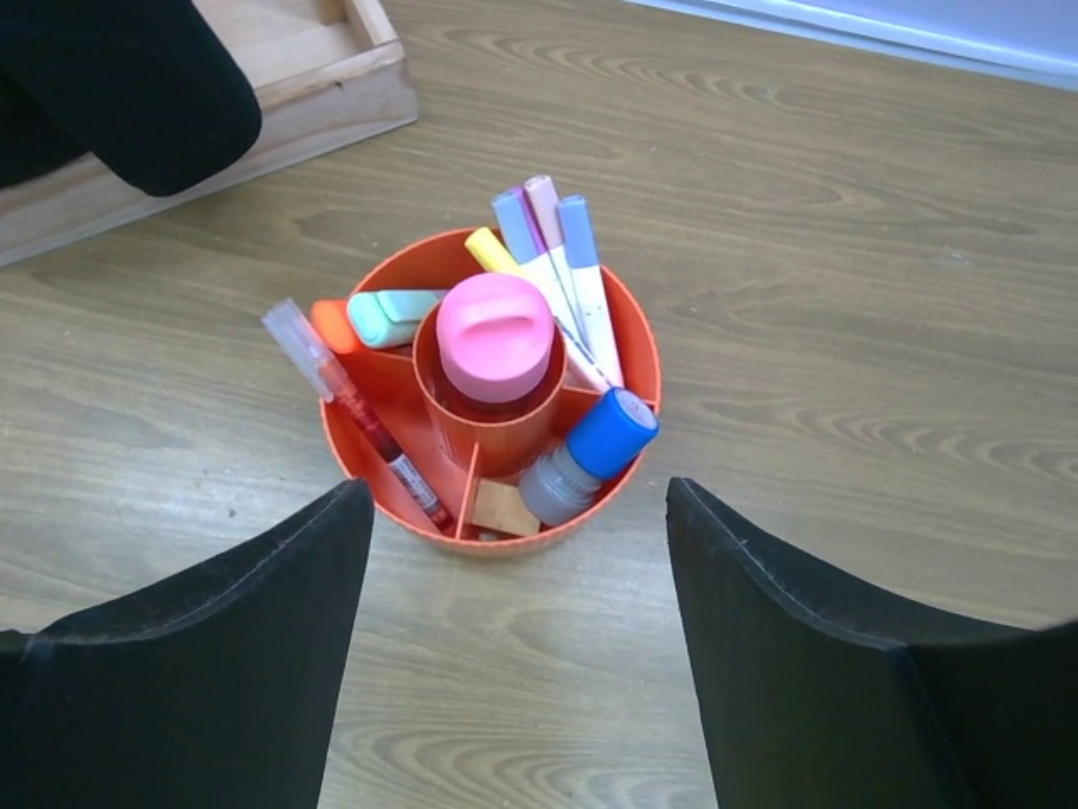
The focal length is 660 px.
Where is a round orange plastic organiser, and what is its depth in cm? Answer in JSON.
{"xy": [435, 262], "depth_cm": 31.6}
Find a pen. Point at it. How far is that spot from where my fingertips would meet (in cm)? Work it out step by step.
Where the fingertips would meet: pixel (516, 495), depth ≈ 14.9 cm
Pen: pixel (581, 253), depth ≈ 29.6 cm
Ahead = object depth − fingertip depth = 29.6 − 14.9 = 14.7 cm
Right of the fingertips ≈ 2.3 cm
Down from the fingertips ≈ -8.9 cm
Total distance = √(ahead² + right² + down²) = √(14.7² + 2.3² + (-8.9)²) = 17.3 cm
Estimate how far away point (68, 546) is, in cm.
34.8
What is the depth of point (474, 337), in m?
0.234
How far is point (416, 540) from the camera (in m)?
0.358
